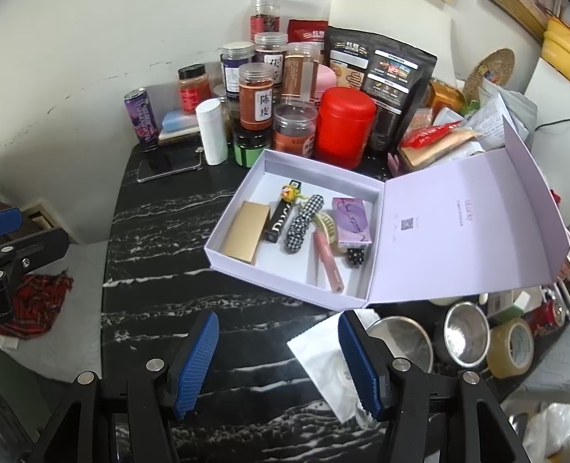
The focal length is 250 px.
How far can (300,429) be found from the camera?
241 millimetres

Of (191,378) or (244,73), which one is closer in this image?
(191,378)

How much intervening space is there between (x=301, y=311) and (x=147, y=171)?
42.1 centimetres

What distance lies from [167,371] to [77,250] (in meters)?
0.911

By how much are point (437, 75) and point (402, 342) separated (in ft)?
1.979

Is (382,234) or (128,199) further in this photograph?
(128,199)

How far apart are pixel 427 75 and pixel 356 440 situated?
583mm

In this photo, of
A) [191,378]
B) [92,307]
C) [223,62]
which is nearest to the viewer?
[191,378]

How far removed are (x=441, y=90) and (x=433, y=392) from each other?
2.272 feet

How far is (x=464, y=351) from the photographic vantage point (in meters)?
0.286

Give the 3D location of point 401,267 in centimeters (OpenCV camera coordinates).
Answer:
(14.0, 4.1, 27.8)

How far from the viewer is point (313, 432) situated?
0.784 feet

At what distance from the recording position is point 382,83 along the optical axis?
401 mm

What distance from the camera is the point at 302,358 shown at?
295 millimetres

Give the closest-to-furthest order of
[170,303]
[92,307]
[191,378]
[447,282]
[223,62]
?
[191,378] < [447,282] < [170,303] < [223,62] < [92,307]

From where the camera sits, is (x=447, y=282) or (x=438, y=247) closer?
(x=447, y=282)

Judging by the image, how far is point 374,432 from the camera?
0.776 feet

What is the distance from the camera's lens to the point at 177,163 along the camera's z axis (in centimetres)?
48.5

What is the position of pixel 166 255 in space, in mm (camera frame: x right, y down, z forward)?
(-189, 37, 370)

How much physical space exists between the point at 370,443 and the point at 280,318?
0.223 metres

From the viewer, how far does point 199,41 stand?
0.400 meters

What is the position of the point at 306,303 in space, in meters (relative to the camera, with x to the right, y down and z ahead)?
(0.031, 0.100, 0.341)

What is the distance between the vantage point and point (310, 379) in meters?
0.281
